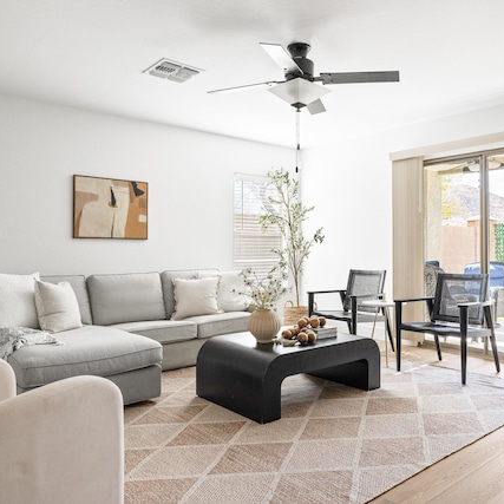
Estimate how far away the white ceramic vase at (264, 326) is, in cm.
329.3
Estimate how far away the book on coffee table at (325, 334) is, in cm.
354.1
